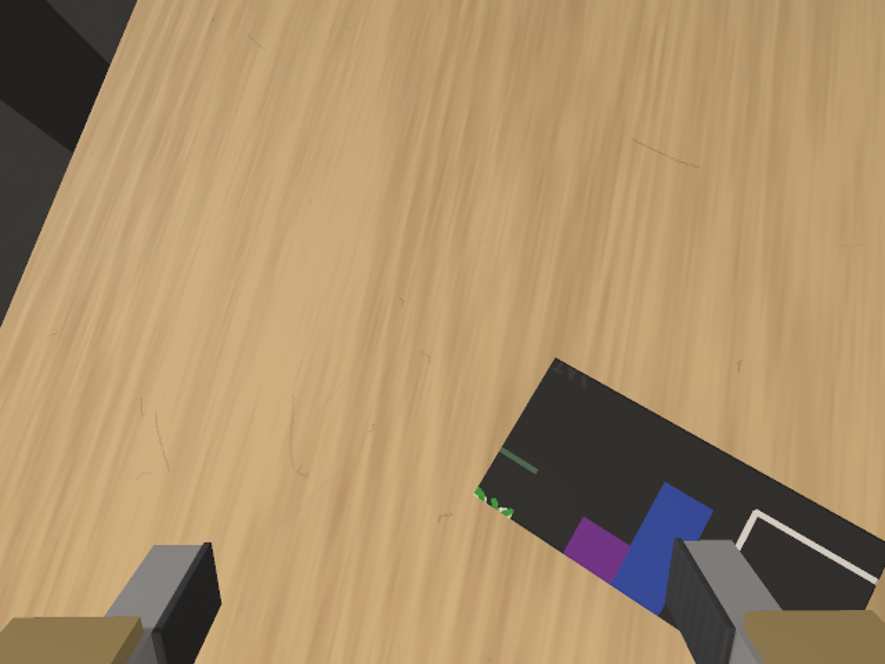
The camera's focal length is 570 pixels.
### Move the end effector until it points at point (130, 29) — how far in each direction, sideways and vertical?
Left 175 millimetres and up 135 millimetres.

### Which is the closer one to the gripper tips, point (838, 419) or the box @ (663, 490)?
The box.

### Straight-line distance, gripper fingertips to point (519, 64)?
Approximately 245 millimetres.

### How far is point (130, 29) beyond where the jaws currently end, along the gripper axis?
Approximately 274 millimetres.

